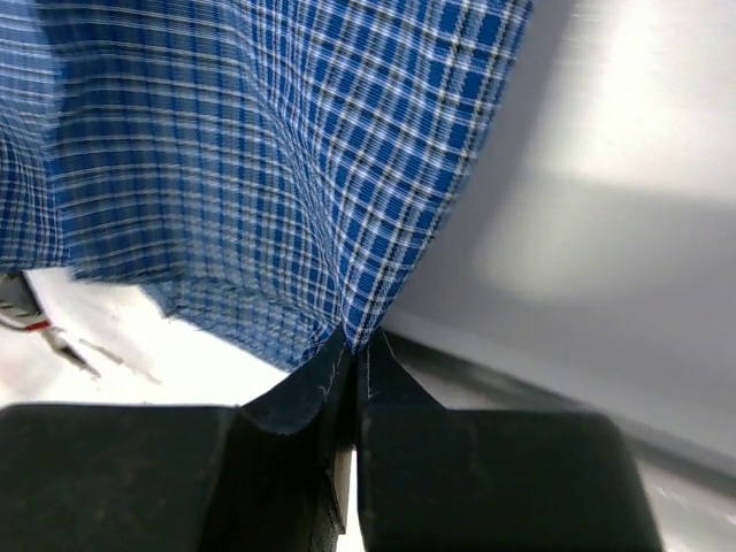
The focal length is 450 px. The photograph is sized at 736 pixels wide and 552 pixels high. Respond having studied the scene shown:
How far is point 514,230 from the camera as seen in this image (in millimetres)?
123

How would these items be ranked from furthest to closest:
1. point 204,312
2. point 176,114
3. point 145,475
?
point 204,312, point 176,114, point 145,475

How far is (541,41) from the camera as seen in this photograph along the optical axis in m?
0.10

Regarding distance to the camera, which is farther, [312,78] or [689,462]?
[689,462]

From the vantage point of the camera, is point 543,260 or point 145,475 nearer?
point 145,475

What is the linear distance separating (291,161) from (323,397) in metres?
0.08

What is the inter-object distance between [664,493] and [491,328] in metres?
0.07

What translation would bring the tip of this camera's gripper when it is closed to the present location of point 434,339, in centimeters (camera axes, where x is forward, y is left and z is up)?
(0.8, -2.5, -0.4)

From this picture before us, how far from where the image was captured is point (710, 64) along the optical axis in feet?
0.28

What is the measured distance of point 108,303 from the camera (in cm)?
26.1

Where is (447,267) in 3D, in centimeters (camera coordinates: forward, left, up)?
(14.0, -2.1, 0.2)

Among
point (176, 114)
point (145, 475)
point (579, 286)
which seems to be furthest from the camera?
point (176, 114)

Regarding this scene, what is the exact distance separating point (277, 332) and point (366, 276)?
0.08 meters

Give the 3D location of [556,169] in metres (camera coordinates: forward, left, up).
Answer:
(0.110, -0.044, 0.025)

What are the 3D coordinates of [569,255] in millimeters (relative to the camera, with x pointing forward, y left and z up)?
(119, -51, 4)

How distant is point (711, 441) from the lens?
0.412 ft

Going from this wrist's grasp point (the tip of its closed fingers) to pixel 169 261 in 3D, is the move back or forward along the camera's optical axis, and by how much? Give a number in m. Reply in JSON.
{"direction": "forward", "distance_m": 0.030}

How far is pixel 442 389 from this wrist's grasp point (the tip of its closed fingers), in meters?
0.04

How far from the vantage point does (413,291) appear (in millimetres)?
151

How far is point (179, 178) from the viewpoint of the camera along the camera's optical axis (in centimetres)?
16.2

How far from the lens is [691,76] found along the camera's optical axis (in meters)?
0.09

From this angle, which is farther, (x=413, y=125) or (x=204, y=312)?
(x=204, y=312)

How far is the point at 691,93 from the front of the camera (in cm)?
9.0

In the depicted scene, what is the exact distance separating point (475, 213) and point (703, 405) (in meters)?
0.08

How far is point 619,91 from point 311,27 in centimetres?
7.1

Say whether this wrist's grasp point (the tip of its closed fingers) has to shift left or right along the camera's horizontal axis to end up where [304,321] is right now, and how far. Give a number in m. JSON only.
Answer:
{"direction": "left", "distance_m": 0.022}

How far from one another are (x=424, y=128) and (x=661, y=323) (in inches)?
3.12
